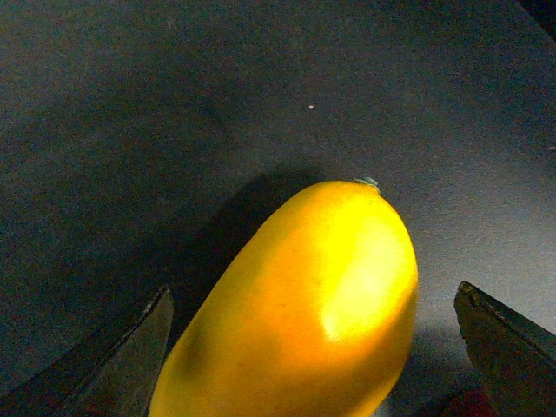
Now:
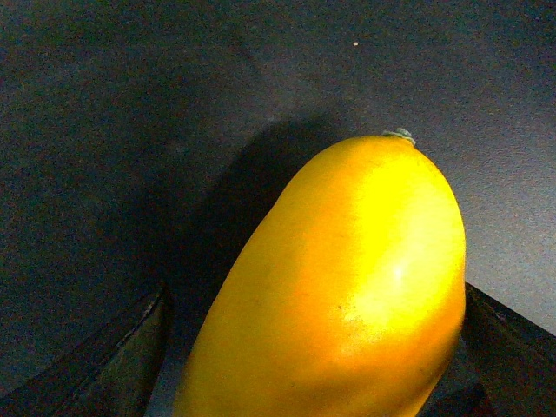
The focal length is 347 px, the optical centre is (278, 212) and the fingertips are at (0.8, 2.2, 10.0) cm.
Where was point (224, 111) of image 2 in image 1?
[203, 169]
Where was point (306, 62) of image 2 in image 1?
[267, 124]
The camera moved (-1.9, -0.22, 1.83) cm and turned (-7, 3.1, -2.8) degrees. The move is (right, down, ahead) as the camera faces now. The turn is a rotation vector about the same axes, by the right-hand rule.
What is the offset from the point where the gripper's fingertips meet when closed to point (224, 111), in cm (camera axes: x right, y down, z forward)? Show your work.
Match in image 1: (203, 169)
Lens distortion: small
With the camera's turn undone = (203, 169) rotated by (7, -3.1, 2.8) degrees = (184, 120)
Disparity in x = 184 - 224 = -40 px
Pixels from centre = 184 - 278 = -94 px
Depth = (focal length * move right - pixels from centre * move ahead) / disparity = (347 * (-1.9) - (-94) * 1.83) / (-40) = (-659.3 - (-172.02)) / (-40) = -487.28 / (-40) = 12.2 cm
Right of the camera = (x - centre x) * depth / focal length = (224 - 278) * 12.2 / 347 = -1.9 cm
Down from the camera = (y - centre y) * depth / focal length = (111 - 212) * 12.2 / 347 = -3.6 cm
Offset = (right, down, depth) - fingertips = (-1.9, -3.6, 12.2) - (0.8, 2.2, 10.0) = (-2.7, -5.8, 2.2) cm
Would closing now pinch that exact spot? no
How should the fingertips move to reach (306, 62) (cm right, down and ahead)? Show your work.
Match in image 1: (267, 124)
Lens distortion: small
With the camera's turn undone = (267, 124) rotated by (7, -3.1, 2.8) degrees = (253, 76)
Disparity in x = 253 - 306 = -53 px
Pixels from centre = 253 - 278 = -25 px
Depth = (focal length * move right - pixels from centre * move ahead) / disparity = (347 * (-1.9) - (-25) * 1.83) / (-53) = (-659.3 - (-45.75)) / (-53) = -613.55 / (-53) = 11.6 cm
Right of the camera = (x - centre x) * depth / focal length = (306 - 278) * 11.6 / 347 = 0.9 cm
Down from the camera = (y - centre y) * depth / focal length = (62 - 212) * 11.6 / 347 = -5.0 cm
Offset = (right, down, depth) - fingertips = (0.9, -5.0, 11.6) - (0.8, 2.2, 10.0) = (0.1, -7.2, 1.6) cm
Would closing now pinch that exact spot? no
